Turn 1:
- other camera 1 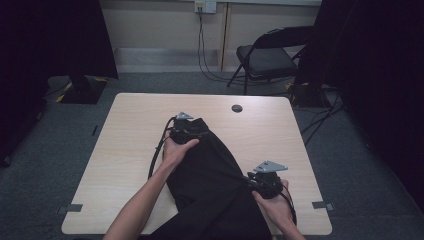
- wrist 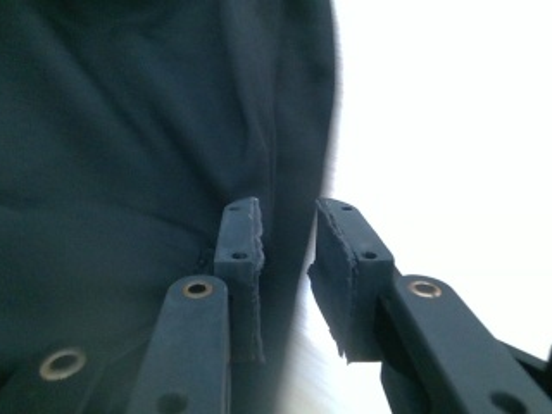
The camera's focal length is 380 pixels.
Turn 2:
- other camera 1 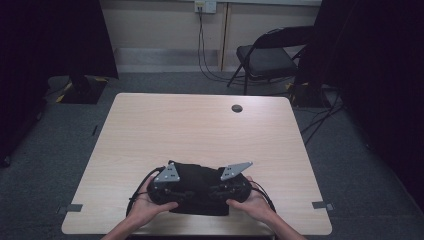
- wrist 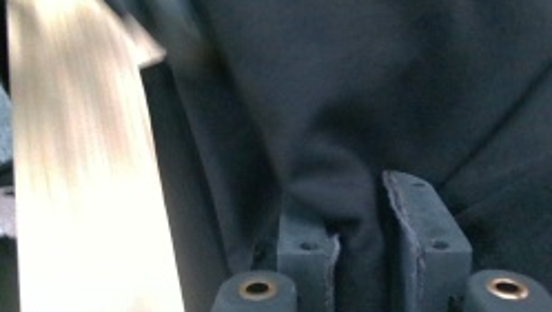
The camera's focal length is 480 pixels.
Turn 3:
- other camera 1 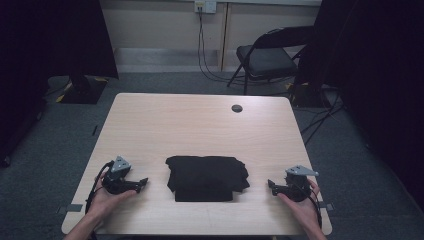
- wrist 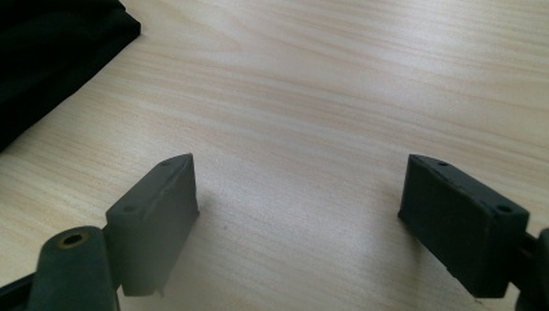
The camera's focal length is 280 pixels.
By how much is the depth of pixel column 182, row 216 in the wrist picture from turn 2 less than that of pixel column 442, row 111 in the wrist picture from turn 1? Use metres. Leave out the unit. 0.047
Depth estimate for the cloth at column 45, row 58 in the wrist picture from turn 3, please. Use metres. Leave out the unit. 0.147
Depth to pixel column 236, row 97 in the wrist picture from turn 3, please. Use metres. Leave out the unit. 0.132
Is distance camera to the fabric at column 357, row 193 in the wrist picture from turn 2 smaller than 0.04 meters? no
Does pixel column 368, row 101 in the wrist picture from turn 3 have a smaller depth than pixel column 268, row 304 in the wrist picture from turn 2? no
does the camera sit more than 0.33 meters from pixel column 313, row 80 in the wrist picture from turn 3 no
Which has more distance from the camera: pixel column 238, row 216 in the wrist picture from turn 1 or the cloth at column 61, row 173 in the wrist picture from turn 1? cloth at column 61, row 173 in the wrist picture from turn 1
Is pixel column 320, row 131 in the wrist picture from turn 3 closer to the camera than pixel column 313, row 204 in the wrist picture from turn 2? no
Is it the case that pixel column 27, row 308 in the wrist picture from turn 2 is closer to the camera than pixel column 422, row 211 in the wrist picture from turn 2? no
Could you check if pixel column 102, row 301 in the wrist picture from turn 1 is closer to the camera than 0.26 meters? yes
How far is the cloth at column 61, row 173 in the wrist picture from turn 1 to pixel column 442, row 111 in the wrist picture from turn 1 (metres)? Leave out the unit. 0.189
